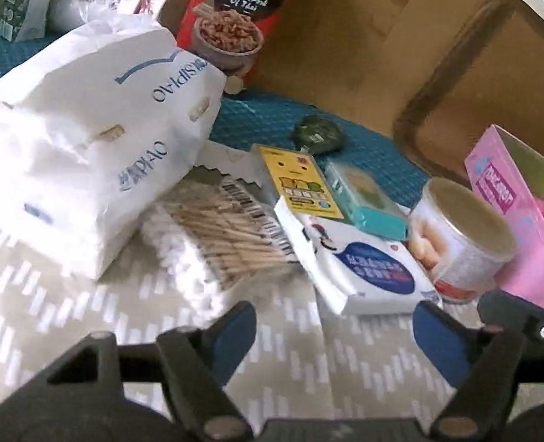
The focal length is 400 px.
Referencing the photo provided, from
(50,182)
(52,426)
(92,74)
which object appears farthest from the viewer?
(92,74)

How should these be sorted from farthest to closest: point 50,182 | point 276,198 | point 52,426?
point 276,198 > point 50,182 > point 52,426

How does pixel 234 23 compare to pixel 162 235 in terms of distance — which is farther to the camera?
pixel 234 23

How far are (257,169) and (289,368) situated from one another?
0.161 meters

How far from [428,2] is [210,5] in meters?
0.278

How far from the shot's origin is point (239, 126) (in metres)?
0.341

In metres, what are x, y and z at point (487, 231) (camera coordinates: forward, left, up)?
(0.247, -0.150, -0.008)

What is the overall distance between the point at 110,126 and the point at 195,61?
0.273ft

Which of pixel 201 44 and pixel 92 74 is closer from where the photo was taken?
pixel 92 74

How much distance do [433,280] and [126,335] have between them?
19.8 cm

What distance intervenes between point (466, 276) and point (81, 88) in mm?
254

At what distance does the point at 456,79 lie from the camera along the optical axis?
47.0 cm

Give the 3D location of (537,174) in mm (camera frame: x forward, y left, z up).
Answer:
(495, -398, 71)

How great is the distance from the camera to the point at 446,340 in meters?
0.113

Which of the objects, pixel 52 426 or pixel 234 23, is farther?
pixel 234 23

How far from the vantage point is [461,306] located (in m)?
0.260

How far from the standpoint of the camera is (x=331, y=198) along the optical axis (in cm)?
28.4

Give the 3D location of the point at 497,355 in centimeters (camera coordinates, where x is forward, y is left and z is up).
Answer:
(7.8, -5.2, -3.3)

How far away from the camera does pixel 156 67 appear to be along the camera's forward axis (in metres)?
0.212

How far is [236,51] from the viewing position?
1.164 ft

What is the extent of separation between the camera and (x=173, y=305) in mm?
180

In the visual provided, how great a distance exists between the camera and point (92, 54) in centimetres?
16.8

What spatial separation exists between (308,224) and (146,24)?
0.543ft
